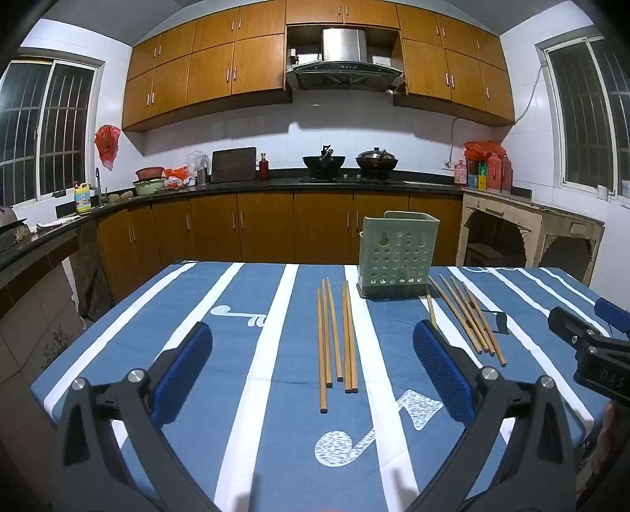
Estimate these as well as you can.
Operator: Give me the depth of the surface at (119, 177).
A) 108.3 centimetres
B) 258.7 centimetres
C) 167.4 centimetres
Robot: C
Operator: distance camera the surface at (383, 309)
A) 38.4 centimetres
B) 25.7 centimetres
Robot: A
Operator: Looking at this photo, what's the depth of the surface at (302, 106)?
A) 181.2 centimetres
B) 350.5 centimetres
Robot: A
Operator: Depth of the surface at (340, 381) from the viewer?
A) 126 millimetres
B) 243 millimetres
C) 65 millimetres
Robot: B
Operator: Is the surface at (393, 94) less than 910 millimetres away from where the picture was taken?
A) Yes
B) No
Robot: B
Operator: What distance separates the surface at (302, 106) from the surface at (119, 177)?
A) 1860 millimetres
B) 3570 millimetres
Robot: A
